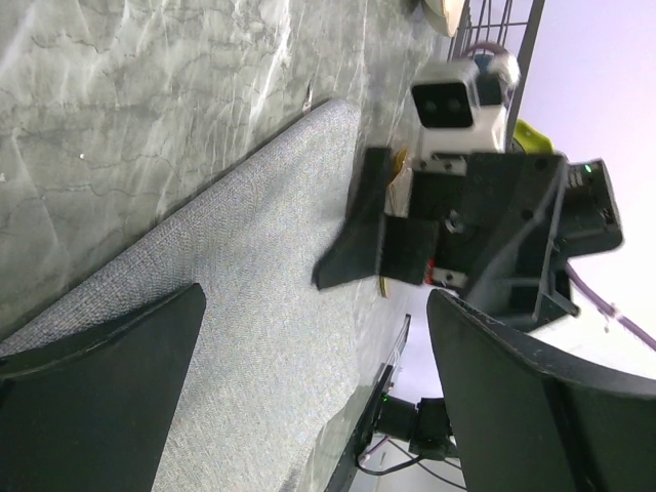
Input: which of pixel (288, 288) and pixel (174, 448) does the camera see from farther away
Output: Pixel (288, 288)
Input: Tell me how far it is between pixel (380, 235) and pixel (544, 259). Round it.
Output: 11 cm
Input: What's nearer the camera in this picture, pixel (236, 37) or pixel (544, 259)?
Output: Pixel (236, 37)
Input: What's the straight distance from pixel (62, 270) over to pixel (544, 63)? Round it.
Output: 82 cm
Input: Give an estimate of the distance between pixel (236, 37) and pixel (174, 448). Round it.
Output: 16 cm
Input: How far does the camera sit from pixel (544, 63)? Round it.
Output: 70 cm
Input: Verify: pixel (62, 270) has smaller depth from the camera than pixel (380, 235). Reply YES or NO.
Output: YES
